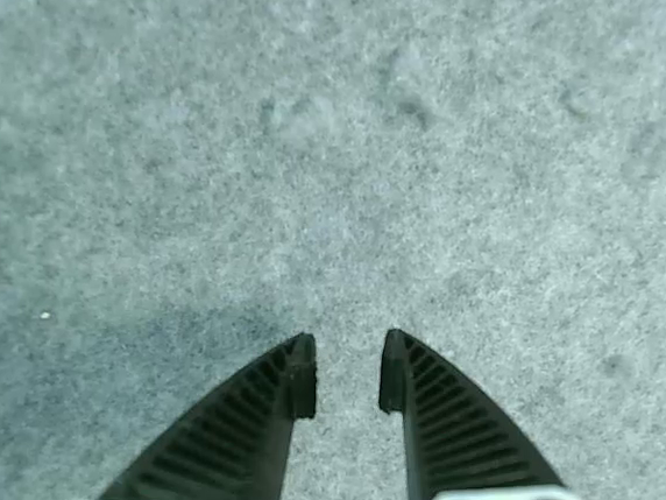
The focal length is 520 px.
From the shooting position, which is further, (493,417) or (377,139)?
(377,139)

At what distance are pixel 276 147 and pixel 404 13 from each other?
0.176ft

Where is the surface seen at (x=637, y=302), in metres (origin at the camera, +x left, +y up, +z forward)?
(-0.100, -0.017, 0.169)

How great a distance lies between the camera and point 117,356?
15.3cm

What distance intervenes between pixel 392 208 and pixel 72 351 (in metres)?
0.100

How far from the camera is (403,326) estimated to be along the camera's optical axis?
0.162m

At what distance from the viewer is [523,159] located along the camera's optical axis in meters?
0.160

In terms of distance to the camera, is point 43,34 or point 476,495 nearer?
point 476,495

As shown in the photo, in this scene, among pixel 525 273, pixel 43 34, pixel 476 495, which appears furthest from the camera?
pixel 525 273

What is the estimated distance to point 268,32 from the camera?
14.7 centimetres

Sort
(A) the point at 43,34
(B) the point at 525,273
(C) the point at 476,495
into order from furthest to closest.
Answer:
(B) the point at 525,273
(A) the point at 43,34
(C) the point at 476,495

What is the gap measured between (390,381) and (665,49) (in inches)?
5.42

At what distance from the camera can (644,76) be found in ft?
0.528

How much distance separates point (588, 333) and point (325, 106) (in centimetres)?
11.1

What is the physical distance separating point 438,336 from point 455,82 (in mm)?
78

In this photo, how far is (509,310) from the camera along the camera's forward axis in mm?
165

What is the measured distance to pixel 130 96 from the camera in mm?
145

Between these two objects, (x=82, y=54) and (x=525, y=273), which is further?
(x=525, y=273)

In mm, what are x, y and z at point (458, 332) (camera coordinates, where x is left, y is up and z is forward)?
(-40, -26, 164)

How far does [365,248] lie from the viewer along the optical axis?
0.518ft

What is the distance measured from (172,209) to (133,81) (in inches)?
1.40

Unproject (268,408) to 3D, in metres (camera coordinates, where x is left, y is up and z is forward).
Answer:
(0.012, -0.030, 0.102)

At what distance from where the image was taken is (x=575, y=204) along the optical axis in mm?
163
